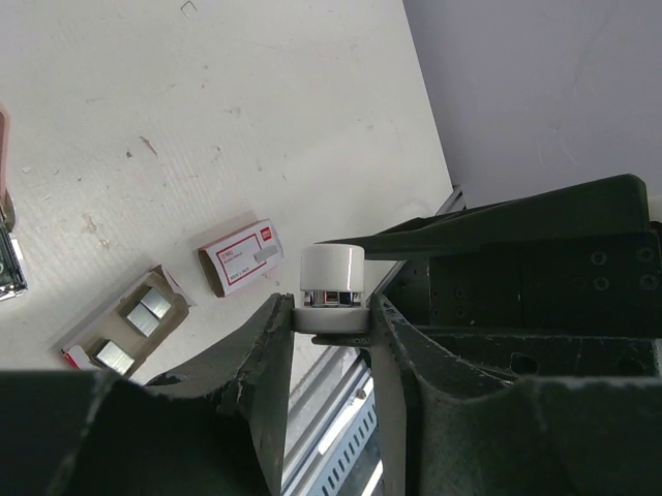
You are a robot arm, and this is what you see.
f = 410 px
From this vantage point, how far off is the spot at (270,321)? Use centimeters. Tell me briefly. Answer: The depth of the spot at (270,321) is 11.0 cm.
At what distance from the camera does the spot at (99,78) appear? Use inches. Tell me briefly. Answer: The spot at (99,78) sits 9.8 in from the camera.
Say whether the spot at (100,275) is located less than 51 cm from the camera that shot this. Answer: Yes
